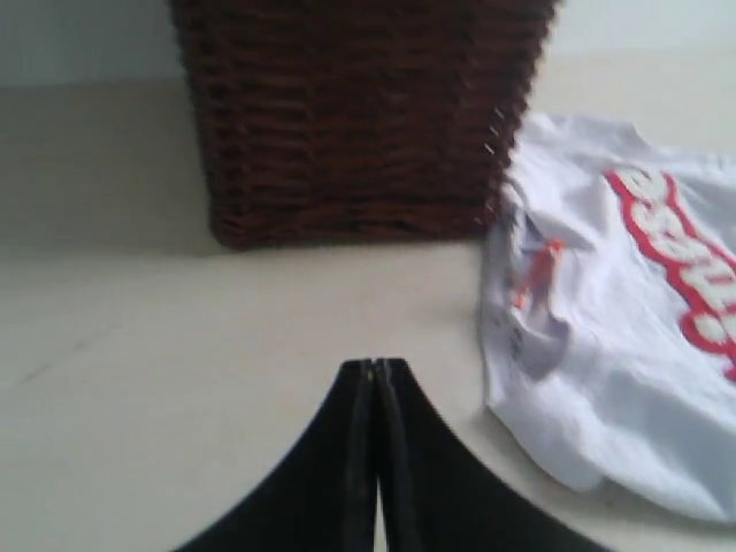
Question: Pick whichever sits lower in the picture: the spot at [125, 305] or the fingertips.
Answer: the fingertips

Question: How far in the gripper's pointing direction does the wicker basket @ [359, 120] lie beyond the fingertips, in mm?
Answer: roughly 265 mm

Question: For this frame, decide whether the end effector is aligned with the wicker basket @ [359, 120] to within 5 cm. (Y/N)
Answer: Y

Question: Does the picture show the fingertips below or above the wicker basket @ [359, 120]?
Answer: below

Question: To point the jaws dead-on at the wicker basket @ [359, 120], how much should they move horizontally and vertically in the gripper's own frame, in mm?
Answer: 6 mm left / 23 mm up

